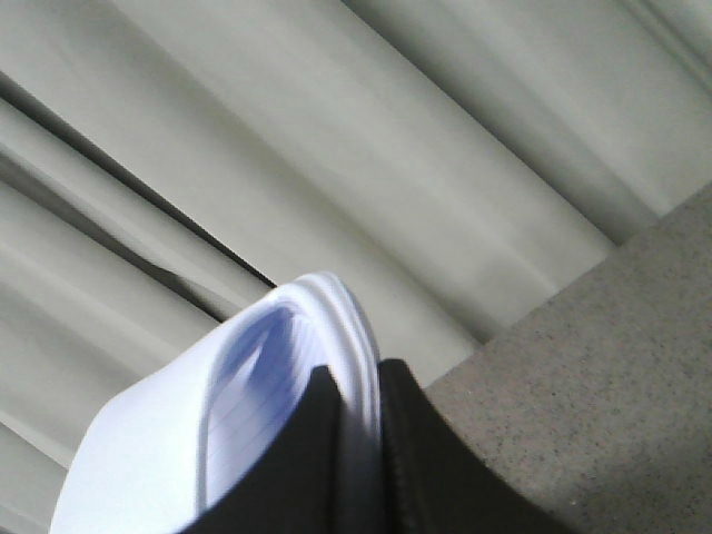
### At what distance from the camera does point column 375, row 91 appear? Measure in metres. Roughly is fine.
Approximately 0.47 metres.

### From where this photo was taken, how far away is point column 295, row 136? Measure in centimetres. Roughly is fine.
Looks like 53 centimetres.

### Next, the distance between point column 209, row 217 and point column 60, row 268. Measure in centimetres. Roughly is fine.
Around 18 centimetres.

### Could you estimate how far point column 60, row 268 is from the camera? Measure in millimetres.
578 millimetres from the camera.

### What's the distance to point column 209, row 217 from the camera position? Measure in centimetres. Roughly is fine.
It's roughly 53 centimetres from the lens.

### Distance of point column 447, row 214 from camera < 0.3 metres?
no

